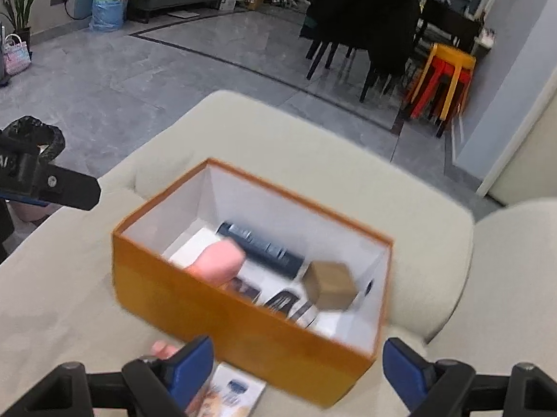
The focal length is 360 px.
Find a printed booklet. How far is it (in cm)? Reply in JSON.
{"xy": [228, 402], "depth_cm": 35.6}
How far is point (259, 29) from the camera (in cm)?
260.4
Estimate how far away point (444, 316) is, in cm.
54.0
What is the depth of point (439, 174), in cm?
174.7
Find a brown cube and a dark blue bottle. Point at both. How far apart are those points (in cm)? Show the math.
Brown cube: pixel (328, 287), depth ≈ 46.6 cm
Dark blue bottle: pixel (260, 249), depth ≈ 50.0 cm
Difference across the image ≈ 10.5 cm
Depth difference = 50.0 - 46.6 = 3.4 cm
Total distance = √(difference across the image² + depth difference²) = √(10.5² + 3.4²) = 11.0 cm
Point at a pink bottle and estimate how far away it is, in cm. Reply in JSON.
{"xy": [219, 261], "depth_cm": 41.1}
